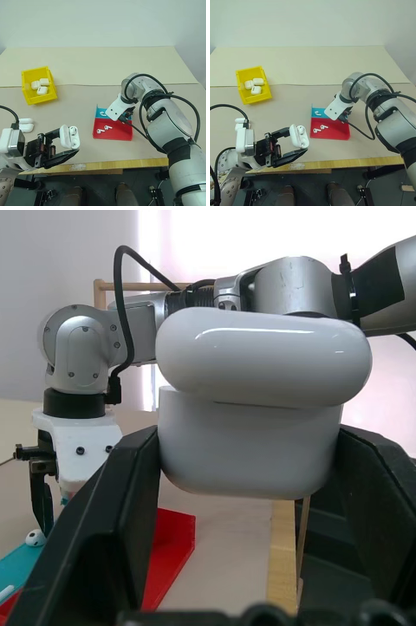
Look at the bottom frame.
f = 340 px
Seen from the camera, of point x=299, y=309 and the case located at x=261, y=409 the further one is point x=299, y=309.
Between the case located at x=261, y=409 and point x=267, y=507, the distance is 32 cm.
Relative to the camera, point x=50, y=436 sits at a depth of 26 cm.
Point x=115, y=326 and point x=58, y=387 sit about 7 cm from each other.
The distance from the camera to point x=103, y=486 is 7 cm.
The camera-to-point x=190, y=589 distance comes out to 26 cm.
